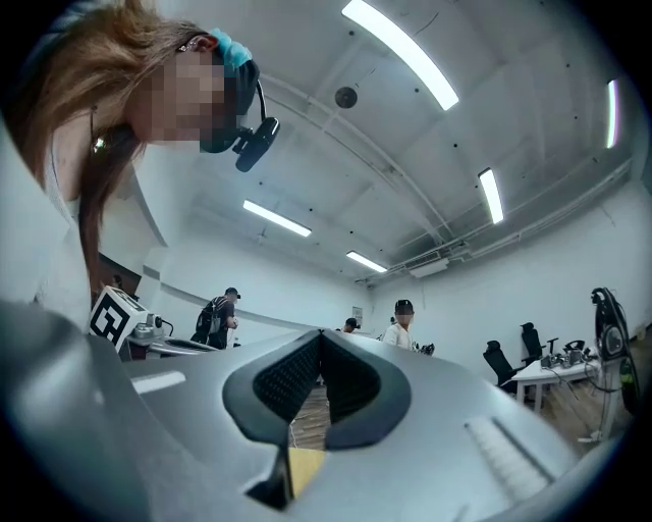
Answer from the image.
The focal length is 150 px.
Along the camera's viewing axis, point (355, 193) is 2.39 metres out.
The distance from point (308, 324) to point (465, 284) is 3.50 metres.
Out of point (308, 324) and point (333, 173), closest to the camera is point (333, 173).
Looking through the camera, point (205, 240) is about 2.69 metres away.
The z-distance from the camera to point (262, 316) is 2.90 metres.
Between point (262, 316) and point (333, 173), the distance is 2.94 metres.
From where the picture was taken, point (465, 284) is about 2.49 metres away.
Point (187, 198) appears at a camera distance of 2.36 metres.
